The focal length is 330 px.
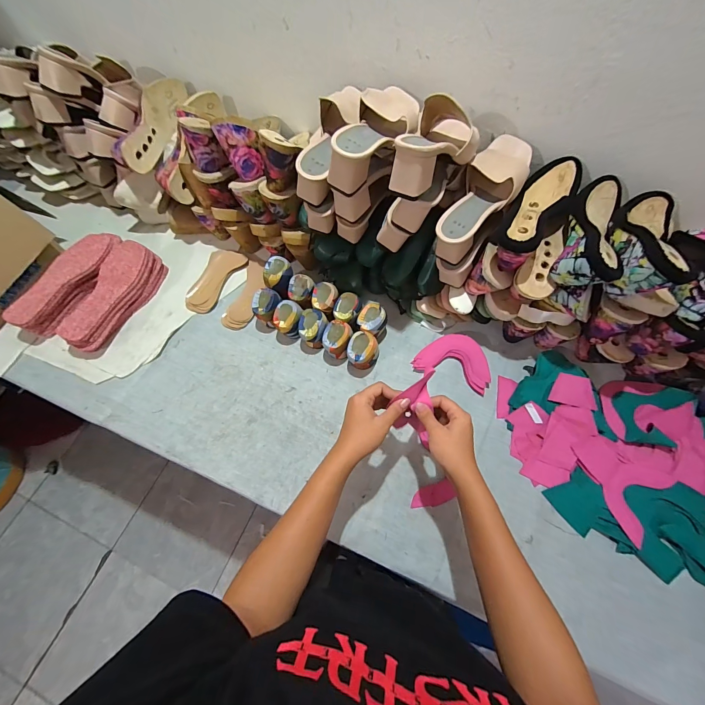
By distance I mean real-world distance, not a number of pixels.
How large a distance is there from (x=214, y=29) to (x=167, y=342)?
586 millimetres

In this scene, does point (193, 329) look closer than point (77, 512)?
Yes

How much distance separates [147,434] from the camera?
57.7cm

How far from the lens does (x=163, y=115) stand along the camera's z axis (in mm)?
695

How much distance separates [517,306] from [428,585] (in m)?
0.47

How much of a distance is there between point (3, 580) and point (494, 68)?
74.94 inches

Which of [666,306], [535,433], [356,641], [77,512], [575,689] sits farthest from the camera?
[77,512]

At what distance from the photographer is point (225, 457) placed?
569 millimetres

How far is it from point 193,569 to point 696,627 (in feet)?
4.14

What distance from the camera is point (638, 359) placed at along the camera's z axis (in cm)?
56.0

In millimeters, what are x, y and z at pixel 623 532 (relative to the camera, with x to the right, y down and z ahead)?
(413, 276, 499)

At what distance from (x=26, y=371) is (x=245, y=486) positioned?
1.625 feet

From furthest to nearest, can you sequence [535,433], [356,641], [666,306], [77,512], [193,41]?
[77,512]
[193,41]
[535,433]
[666,306]
[356,641]

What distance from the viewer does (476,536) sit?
36.1cm

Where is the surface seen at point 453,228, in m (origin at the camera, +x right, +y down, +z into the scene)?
(0.154, -0.188, 0.498)

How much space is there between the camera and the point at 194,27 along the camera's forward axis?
1.991ft

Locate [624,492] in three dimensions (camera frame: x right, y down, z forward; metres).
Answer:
(0.436, 0.224, 0.524)

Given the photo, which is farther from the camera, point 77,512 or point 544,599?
point 77,512

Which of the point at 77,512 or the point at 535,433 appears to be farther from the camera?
the point at 77,512

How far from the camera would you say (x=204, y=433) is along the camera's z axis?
0.59m

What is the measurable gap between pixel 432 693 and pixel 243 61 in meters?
0.91

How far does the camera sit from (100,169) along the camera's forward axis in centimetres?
73.5

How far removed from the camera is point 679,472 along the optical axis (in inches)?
21.02
